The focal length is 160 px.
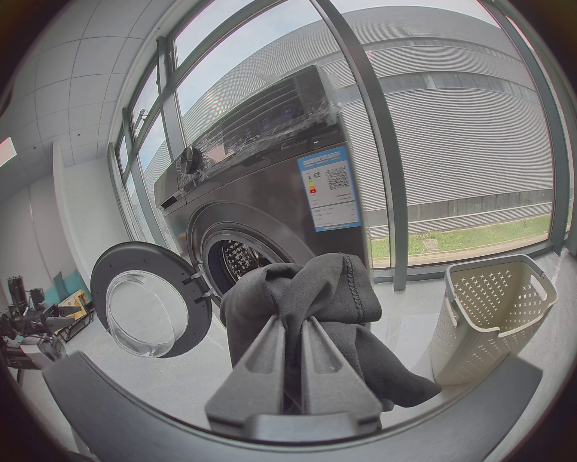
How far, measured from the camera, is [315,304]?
0.279 feet

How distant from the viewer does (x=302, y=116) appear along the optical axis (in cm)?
16.9

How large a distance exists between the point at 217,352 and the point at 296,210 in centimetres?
89.1

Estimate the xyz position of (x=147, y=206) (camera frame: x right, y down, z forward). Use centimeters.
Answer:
(-222.4, -38.1, 192.6)

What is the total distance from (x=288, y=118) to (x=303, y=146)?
4.3 centimetres

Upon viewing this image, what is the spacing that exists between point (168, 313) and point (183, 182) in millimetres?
367

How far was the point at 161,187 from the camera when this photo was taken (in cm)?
38.4

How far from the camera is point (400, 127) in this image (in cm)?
55.6

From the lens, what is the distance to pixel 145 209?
1.910m

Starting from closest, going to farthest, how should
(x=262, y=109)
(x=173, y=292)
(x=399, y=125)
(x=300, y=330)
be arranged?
(x=300, y=330), (x=262, y=109), (x=173, y=292), (x=399, y=125)

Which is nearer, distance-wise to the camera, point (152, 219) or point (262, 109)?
point (262, 109)

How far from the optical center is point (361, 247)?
21.5 cm

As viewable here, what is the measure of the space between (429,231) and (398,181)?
0.390 meters

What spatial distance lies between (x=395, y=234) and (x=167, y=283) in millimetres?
917

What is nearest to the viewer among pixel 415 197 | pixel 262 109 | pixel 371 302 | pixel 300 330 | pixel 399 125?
pixel 300 330

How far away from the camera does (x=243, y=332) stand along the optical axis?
0.297ft

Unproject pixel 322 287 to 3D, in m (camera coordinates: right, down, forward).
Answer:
(0.020, 0.034, 0.090)

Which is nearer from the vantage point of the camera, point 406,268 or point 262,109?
point 262,109

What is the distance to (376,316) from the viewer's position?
0.307ft

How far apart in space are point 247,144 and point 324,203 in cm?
14.6

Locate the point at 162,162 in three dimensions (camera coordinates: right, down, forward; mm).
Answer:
(-1463, -786, 1417)

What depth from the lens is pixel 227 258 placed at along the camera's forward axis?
0.520m
